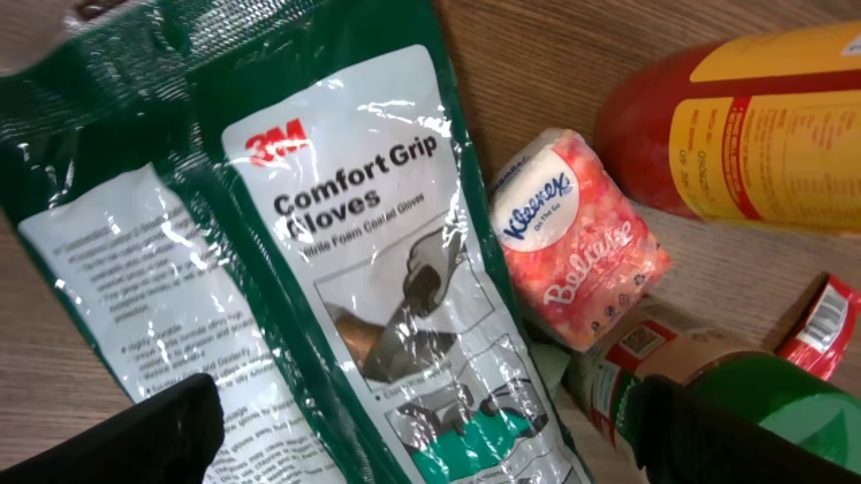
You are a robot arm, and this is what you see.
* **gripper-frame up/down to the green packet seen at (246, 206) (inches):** up: 1
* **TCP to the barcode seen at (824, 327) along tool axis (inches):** 4
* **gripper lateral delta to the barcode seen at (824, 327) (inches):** right: 8
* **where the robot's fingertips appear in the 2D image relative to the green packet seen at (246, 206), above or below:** below
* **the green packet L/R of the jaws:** left
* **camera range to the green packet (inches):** 5
